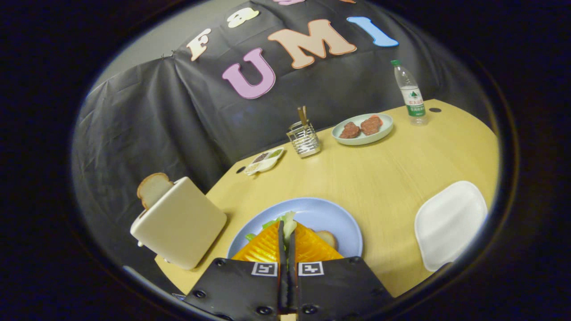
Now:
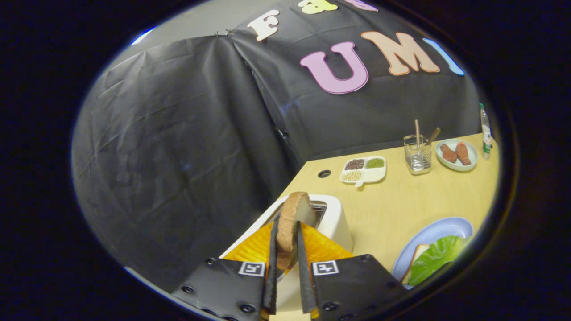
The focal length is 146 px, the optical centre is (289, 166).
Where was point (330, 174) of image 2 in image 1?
[243, 170]
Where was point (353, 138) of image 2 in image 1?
[271, 135]
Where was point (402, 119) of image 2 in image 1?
[313, 108]
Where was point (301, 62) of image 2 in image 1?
[223, 76]
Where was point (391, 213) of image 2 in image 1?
[266, 194]
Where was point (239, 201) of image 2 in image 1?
hidden
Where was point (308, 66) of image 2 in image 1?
[228, 78]
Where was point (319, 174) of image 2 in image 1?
[237, 171]
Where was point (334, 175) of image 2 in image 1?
[245, 170]
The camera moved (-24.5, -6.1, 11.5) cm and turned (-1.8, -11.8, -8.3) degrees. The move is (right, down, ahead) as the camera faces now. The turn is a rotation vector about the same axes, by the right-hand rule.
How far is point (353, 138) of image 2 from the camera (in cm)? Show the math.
Same point in image 1: (271, 135)
Lens distortion: too large to triangulate
Estimated depth ≈ 72.2 cm
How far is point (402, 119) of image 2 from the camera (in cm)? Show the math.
Same point in image 1: (313, 108)
Lens distortion: too large to triangulate
Estimated depth ≈ 52.3 cm
